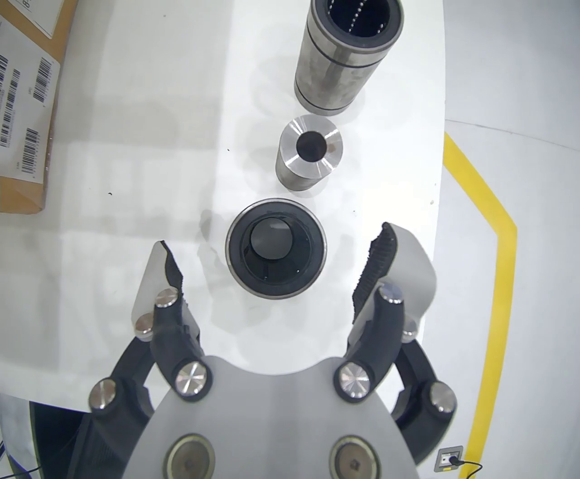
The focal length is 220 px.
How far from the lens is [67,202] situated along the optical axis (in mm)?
163

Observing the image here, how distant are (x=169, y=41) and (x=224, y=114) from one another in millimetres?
76

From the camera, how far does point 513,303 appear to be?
79.6 cm

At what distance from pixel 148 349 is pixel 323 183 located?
5.98 inches

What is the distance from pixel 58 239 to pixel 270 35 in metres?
0.239

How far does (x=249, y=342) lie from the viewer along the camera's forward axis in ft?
0.576

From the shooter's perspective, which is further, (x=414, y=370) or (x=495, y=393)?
(x=495, y=393)

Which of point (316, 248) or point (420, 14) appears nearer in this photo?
point (316, 248)

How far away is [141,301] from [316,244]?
2.98 inches

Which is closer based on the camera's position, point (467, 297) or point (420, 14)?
point (420, 14)

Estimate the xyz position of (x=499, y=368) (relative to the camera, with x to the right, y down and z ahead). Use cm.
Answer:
(88.5, 57.6, 79.2)

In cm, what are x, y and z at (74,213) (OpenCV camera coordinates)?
(-16.8, -1.2, 16.4)

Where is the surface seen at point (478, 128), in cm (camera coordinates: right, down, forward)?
(75.5, -39.0, 78.1)

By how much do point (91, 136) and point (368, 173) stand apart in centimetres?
22.5

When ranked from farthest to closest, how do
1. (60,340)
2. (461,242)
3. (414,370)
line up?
(461,242)
(60,340)
(414,370)

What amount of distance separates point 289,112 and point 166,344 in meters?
0.173

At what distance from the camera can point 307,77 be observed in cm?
14.1

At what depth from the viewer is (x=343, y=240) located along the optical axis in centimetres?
17.8

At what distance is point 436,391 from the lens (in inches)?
2.54

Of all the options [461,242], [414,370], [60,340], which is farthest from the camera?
[461,242]

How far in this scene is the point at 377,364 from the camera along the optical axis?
0.209 ft

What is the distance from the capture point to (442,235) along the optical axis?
770 mm

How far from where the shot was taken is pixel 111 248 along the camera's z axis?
16.7 centimetres
